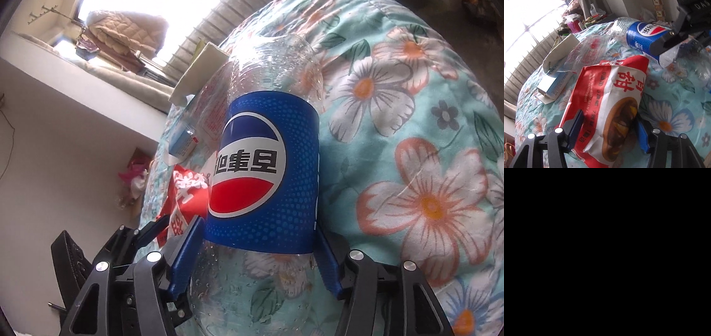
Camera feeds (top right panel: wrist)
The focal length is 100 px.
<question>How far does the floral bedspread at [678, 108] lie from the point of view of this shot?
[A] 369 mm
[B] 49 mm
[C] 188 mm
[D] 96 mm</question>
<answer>D</answer>
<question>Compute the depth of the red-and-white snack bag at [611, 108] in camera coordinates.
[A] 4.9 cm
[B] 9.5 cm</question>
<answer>B</answer>
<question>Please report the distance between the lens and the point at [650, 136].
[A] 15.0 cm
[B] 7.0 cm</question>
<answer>B</answer>
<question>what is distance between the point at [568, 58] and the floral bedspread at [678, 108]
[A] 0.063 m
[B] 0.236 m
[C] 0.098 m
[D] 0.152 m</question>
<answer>B</answer>
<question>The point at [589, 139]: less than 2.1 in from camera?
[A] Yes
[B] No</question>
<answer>B</answer>
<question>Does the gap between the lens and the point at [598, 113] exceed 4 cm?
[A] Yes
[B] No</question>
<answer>A</answer>
